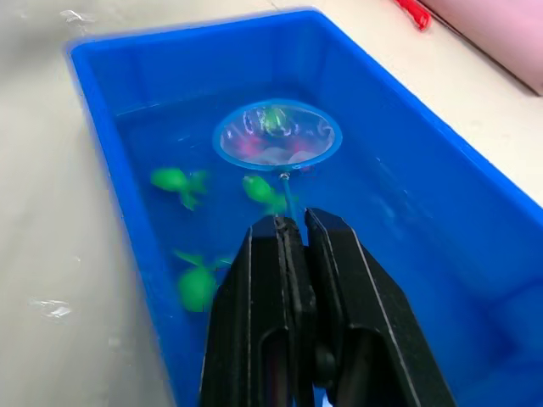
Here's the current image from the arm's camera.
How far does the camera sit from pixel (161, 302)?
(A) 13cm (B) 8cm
(A) 13cm
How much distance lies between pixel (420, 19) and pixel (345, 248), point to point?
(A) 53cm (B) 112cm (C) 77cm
(A) 53cm
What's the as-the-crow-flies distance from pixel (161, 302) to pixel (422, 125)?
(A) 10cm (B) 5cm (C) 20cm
(C) 20cm
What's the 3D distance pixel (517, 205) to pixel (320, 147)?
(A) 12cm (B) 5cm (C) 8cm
(A) 12cm
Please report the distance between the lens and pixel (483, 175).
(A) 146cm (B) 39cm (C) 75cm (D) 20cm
(D) 20cm
